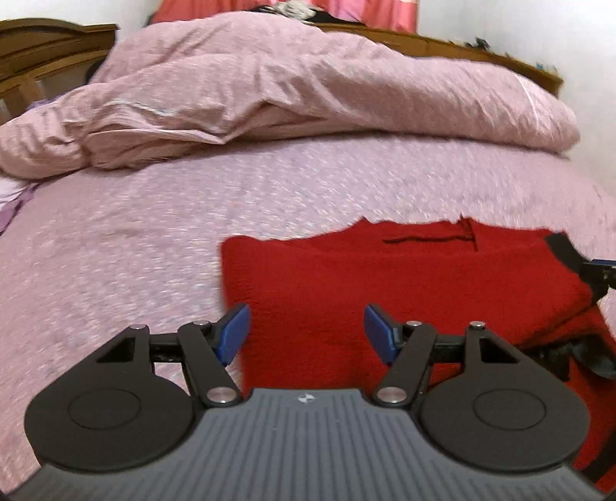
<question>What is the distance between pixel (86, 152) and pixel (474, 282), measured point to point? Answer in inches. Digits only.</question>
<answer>28.7</answer>
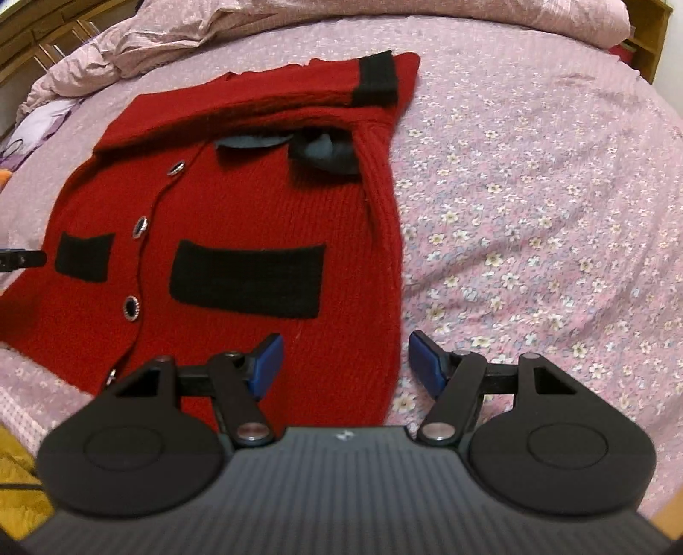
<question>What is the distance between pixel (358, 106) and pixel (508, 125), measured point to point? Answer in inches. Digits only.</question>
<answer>5.7</answer>
